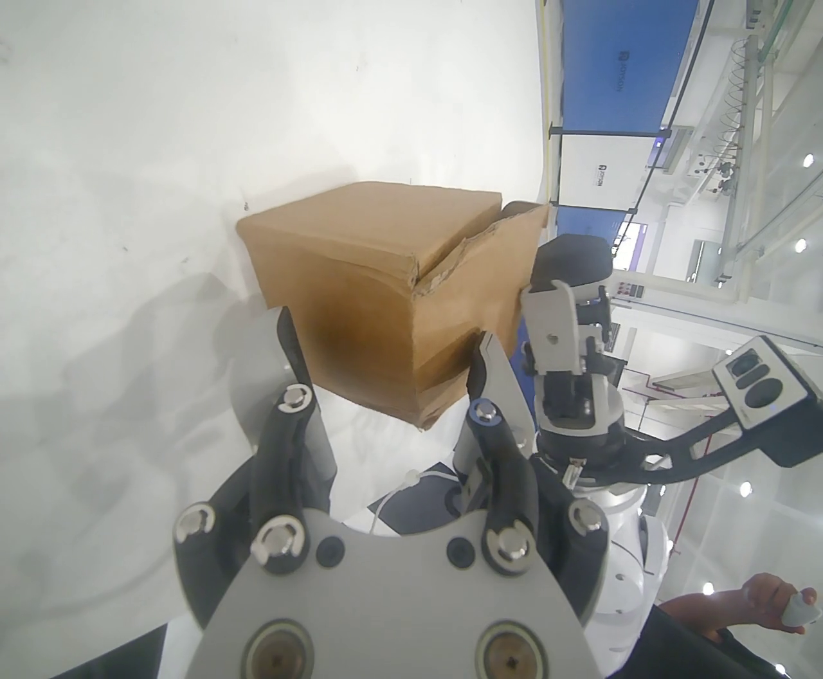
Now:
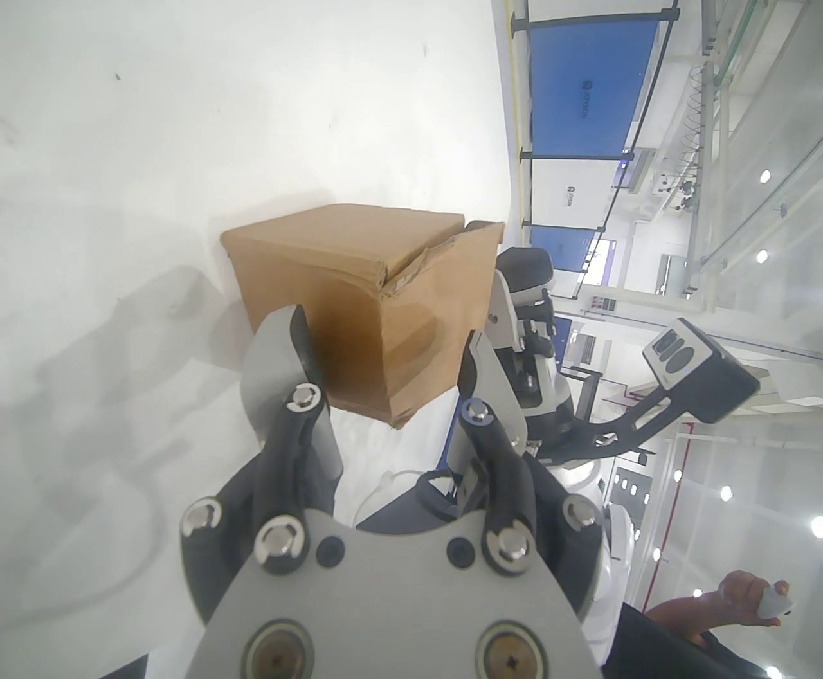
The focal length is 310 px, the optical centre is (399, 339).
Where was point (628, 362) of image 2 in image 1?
[653, 352]
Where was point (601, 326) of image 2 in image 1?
[627, 314]
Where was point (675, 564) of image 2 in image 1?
[687, 557]
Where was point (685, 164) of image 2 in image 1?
[724, 144]
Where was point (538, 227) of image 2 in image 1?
[565, 208]
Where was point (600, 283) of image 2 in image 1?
[627, 268]
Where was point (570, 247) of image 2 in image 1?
[598, 229]
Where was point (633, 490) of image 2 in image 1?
hidden
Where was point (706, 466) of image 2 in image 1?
hidden
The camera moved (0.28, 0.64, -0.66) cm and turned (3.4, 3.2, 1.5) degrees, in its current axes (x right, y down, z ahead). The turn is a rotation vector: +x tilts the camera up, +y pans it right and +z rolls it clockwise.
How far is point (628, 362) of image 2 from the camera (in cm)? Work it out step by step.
Same point in image 1: (653, 352)
Lens distortion: too large to triangulate
Estimated depth ≈ 613.4 cm
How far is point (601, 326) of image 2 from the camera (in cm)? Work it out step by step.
Same point in image 1: (627, 314)
Lens distortion: small
With the camera's turn undone = (627, 314) rotated by (-3.4, -3.2, -1.5) degrees = (600, 328)
Shift in y = 328 − 326 = 2 px, too small to triangulate
Estimated depth ≈ 603.2 cm
